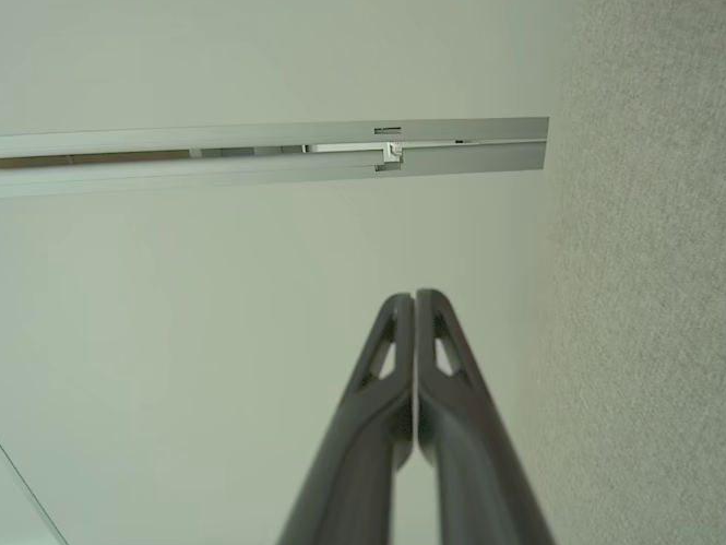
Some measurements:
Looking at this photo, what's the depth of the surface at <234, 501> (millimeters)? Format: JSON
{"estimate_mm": 1127}
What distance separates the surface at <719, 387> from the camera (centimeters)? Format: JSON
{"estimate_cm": 19}
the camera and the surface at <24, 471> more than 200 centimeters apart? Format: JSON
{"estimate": false}
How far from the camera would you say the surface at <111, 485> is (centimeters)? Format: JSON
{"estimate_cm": 109}
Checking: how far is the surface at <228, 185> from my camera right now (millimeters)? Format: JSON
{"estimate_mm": 739}
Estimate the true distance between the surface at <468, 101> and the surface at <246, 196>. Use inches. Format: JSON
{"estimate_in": 13}
